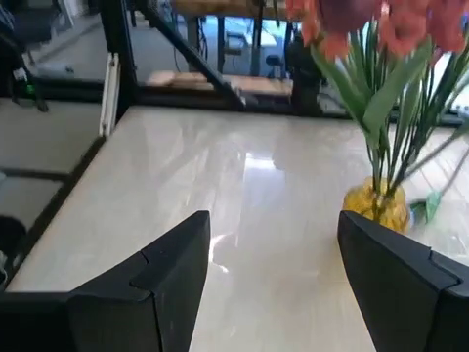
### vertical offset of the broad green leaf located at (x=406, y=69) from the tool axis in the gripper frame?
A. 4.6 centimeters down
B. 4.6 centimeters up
B

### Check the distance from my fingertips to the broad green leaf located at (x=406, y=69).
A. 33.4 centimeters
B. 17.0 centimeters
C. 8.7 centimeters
B

